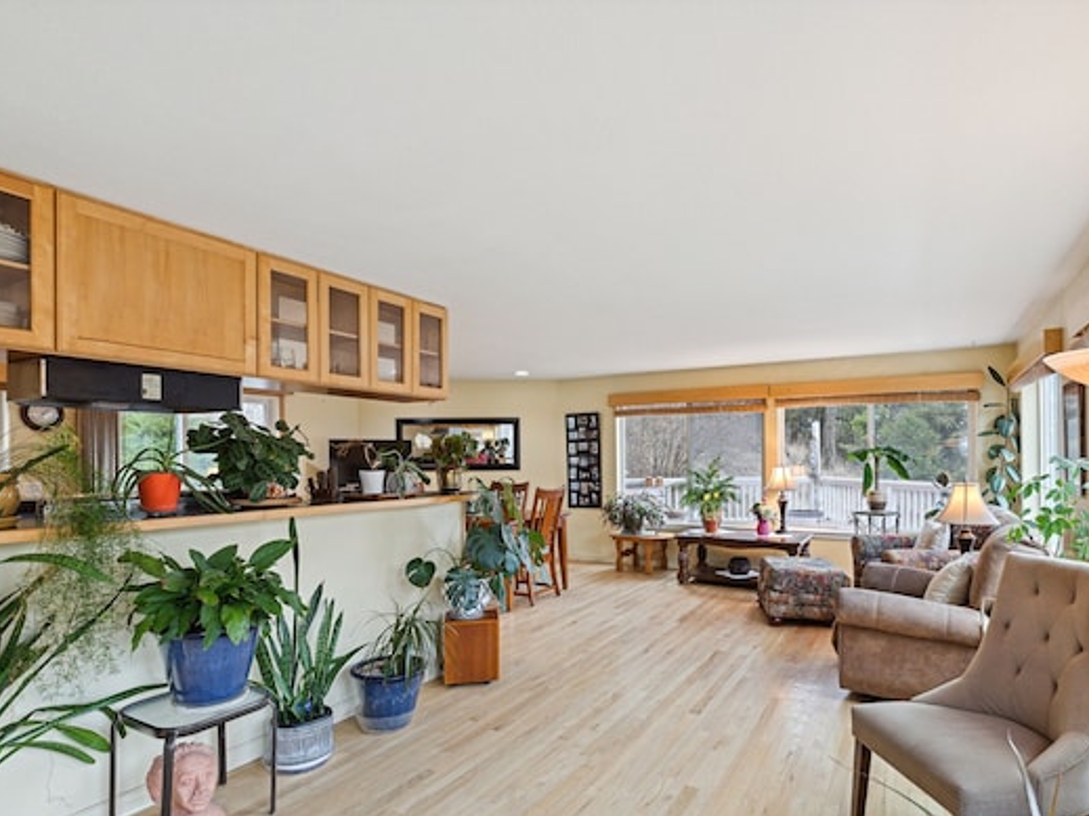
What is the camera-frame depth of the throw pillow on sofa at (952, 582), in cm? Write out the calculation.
Opposite edges: (970, 553), (958, 606)
Real size across the line of sight: about 27.8 cm
Size in the image = sqrt((970 - 958)^2 + (606 - 553)^2) = 54 px
Focal length: about 630 px
Distance = focal length * real size / size in the image = 630 * 27.8 / 54 = 324.3 cm
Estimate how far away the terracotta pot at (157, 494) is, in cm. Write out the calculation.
Opposite edges: (159, 471), (159, 516)
Real size across the line of sight: about 17.4 cm
Size in the image = 516 - 471 = 45 px
Distance = focal length * real size / size in the image = 630 * 17.4 / 45 = 243.6 cm
